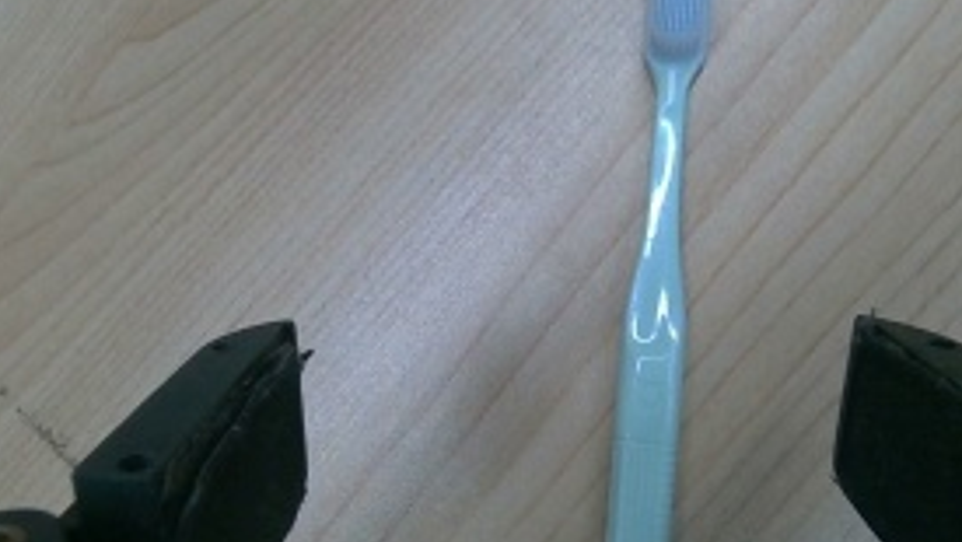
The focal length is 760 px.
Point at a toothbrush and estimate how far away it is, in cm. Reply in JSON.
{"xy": [655, 375], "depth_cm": 15.3}
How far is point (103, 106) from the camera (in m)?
0.173
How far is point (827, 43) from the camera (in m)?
0.152
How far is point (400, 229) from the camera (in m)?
0.164
